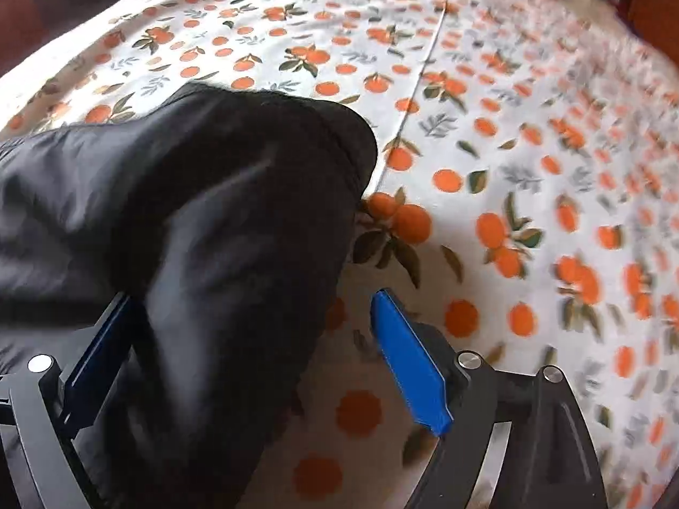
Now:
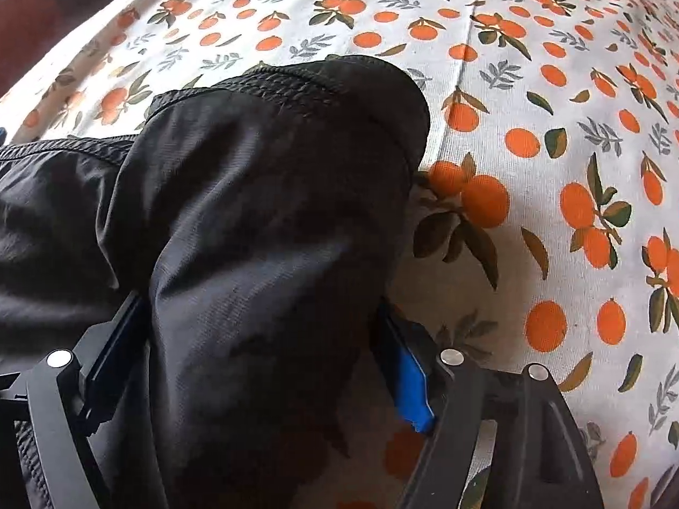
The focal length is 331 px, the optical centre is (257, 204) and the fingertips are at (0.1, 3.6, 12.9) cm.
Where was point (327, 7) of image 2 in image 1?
[296, 55]
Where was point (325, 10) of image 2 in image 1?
[294, 58]
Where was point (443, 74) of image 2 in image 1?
[388, 123]
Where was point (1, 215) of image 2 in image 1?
[0, 202]
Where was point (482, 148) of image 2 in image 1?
[412, 184]
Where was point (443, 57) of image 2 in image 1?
[390, 109]
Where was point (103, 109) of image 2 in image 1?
[88, 122]
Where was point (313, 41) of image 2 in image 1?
[281, 85]
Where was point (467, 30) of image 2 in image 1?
[414, 86]
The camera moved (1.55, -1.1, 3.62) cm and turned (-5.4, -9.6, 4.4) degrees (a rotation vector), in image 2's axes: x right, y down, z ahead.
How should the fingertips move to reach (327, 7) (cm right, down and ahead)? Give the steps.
In image 1: (296, 55)
Lens distortion: too large to triangulate
Depth ≈ 24.6 cm
Right of the camera ≈ 6.1 cm
Down from the camera ≈ -17.2 cm
Offset = (right, down, depth) - fingertips = (6.1, -17.2, 24.6) - (0.1, 3.6, 12.9) = (6.0, -20.8, 11.7) cm
Between the fingers? no
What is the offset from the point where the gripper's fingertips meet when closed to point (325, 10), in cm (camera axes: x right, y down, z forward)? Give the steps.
In image 1: (294, 58)
Lens distortion: too large to triangulate
Depth ≈ 24.4 cm
Right of the camera ≈ 5.8 cm
Down from the camera ≈ -16.7 cm
Offset = (right, down, depth) - fingertips = (5.8, -16.7, 24.4) - (0.1, 3.6, 12.9) = (5.7, -20.3, 11.5) cm
Between the fingers? no
